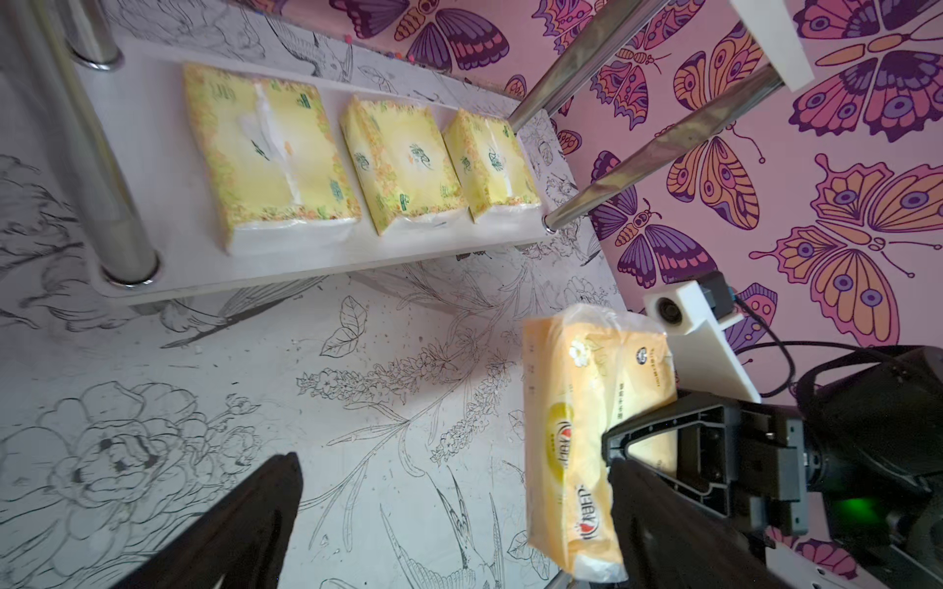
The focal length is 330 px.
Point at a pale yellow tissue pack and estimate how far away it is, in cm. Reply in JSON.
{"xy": [407, 176], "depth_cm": 31.9}
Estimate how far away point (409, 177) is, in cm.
32.0
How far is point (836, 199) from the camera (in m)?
0.47
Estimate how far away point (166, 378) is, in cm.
24.9
